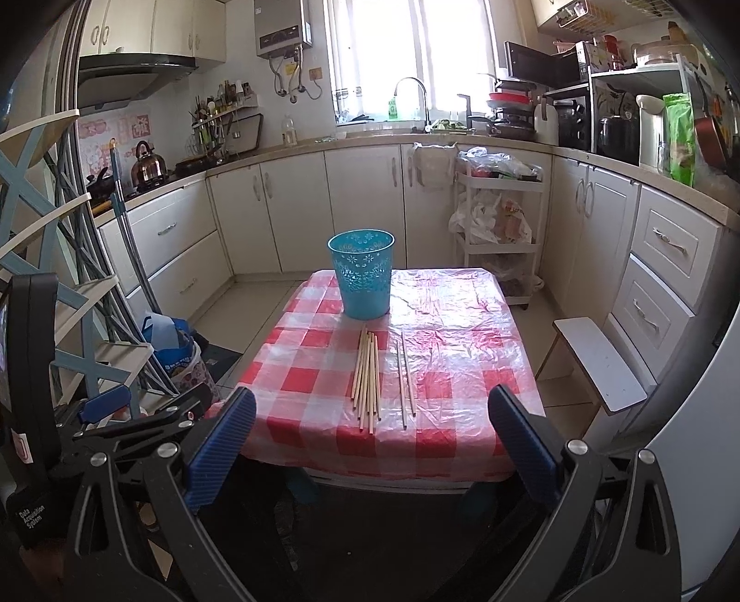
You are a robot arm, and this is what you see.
The turquoise perforated bucket less wide than 7 cm?
=> no
Between the white cart and the red-and-white checked cloth, what's closest to the camera? Reply in plain English.
=> From the camera's viewpoint, the closer of the white cart and the red-and-white checked cloth is the red-and-white checked cloth.
how long the turquoise perforated bucket in real life
(in cm) Reply in plain English.
=> A ruler laid along the turquoise perforated bucket would read about 19.9 cm.
Give the depth of the white stool relative to the camera. (in cm) Reply in plain English.
=> Along the camera's viewing axis, the white stool is 61.3 cm out.
